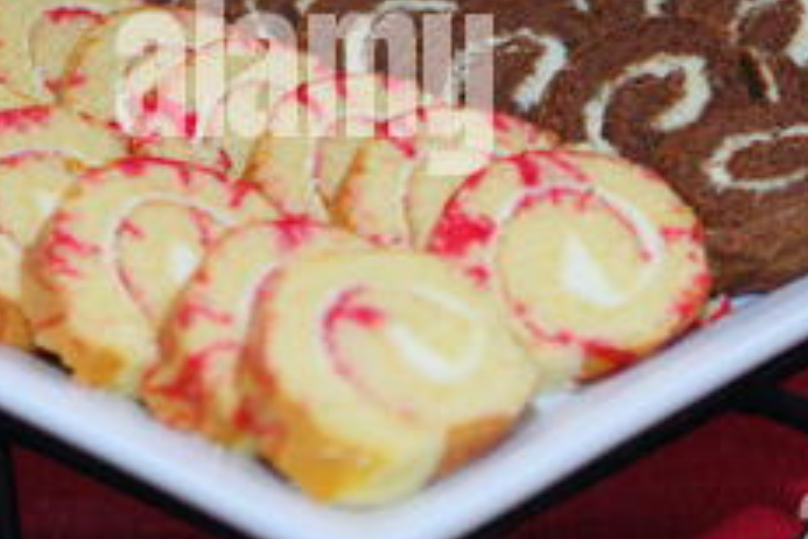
What's the camera's distance to the vanilla swiss roll slice seen at (x=379, y=372)?
[A] 68.2 centimetres [B] 34.2 centimetres
[A] 68.2 centimetres
For this image, determine the depth of the surface at (x=708, y=467).
[A] 91.8 centimetres [B] 53.4 centimetres
[A] 91.8 centimetres
What is the depth value of the chocolate cake swirl seen at (x=795, y=187)?
[A] 226.6 centimetres [B] 44.6 centimetres [C] 131.8 centimetres [D] 76.7 centimetres
[D] 76.7 centimetres
Given the surface at (x=141, y=362) and the surface at (x=666, y=113), return the one closer to the camera.
[A] the surface at (x=141, y=362) [B] the surface at (x=666, y=113)
[A] the surface at (x=141, y=362)
Tell me how far into the scene the surface at (x=697, y=215) sits, measured from the camera.
[A] 21.3 centimetres [B] 40.5 centimetres [C] 145.8 centimetres [D] 76.8 centimetres
[D] 76.8 centimetres
